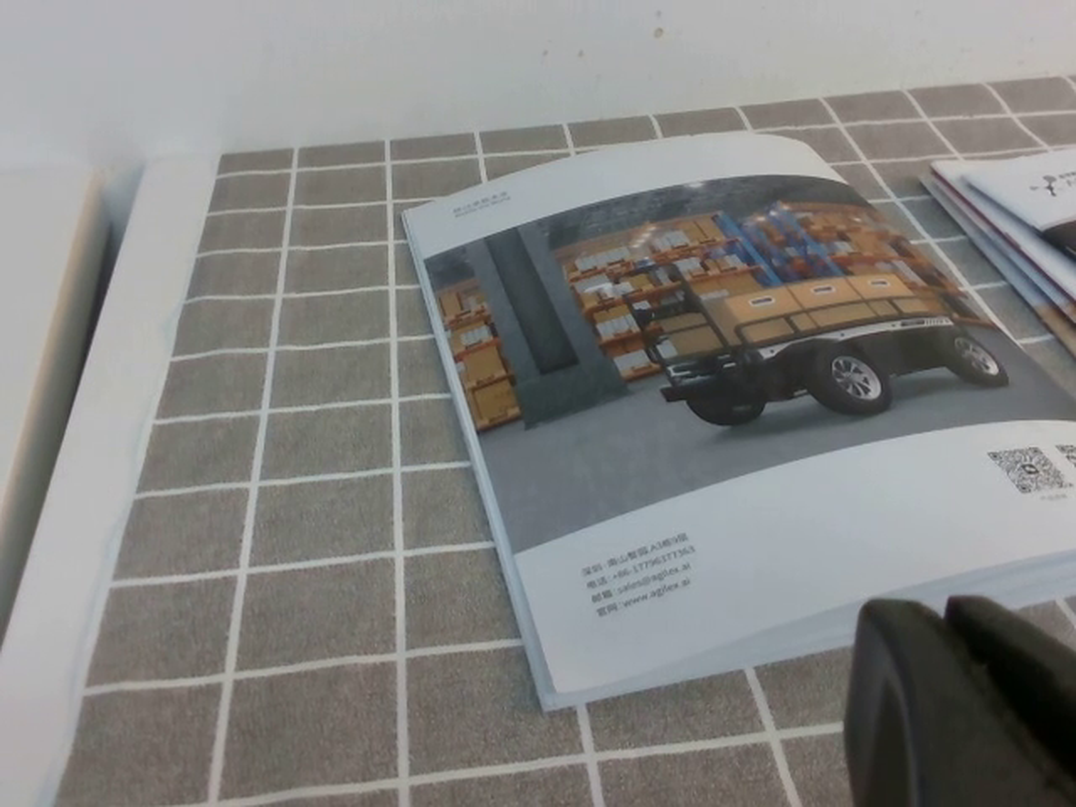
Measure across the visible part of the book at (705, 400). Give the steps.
Actual size ≈ 20.9 cm
Edges: (469, 454), (1004, 334)
Size in the image = √((1004 − 469)² + (454 − 334)²) = 548 px
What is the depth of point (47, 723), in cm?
27.8
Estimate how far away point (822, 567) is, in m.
0.295
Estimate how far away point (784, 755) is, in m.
0.266
